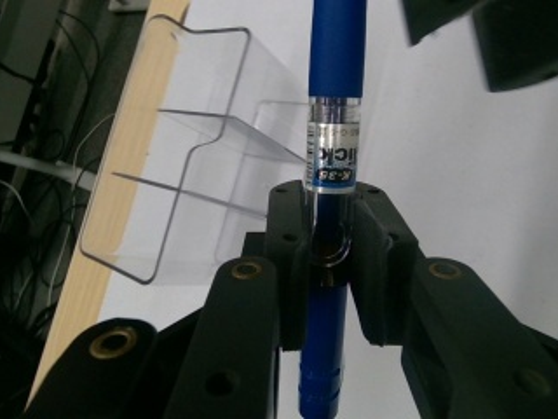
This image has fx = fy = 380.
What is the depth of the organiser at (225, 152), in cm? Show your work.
True size ≈ 12.6 cm
Edges: (167, 283), (246, 30)
Apparent size = √((246 - 167)² + (283 - 30)²) = 265 px
Depth = focal length × true size / apparent size = 380 × 12.6 / 265 = 18.1 cm
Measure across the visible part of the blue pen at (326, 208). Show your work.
True size ≈ 1.0 cm
Edges: (309, 207), (350, 210)
Apparent size = √((350 - 309)² + (210 - 207)²) = 41 px
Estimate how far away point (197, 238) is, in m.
0.180
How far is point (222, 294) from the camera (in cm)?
6.7
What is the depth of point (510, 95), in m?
0.201
